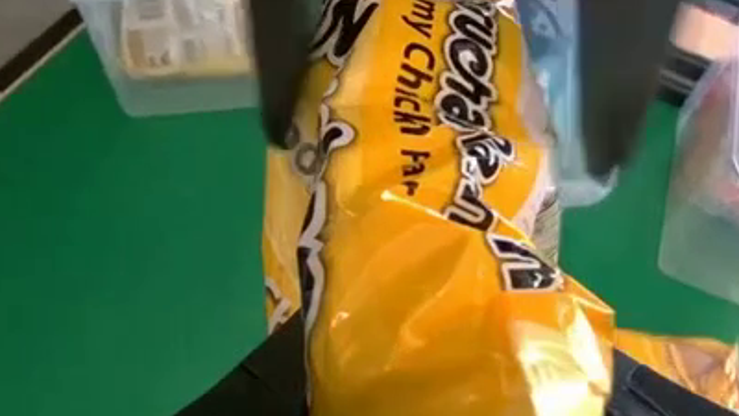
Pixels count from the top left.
point column 121, row 60 z-depth: 46.6 cm
point column 451, row 281 ↔ point column 121, row 60 distance: 46.1 cm
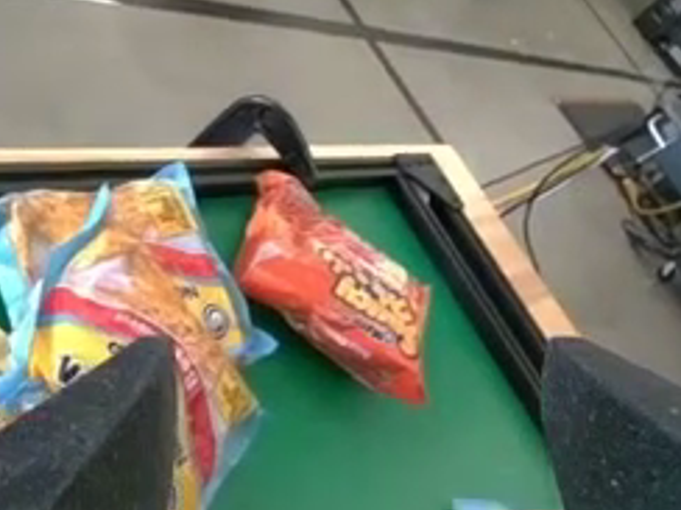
point column 495, row 135 z-depth: 361.1 cm
point column 400, row 458 ↔ point column 196, row 20 distance: 215.2 cm
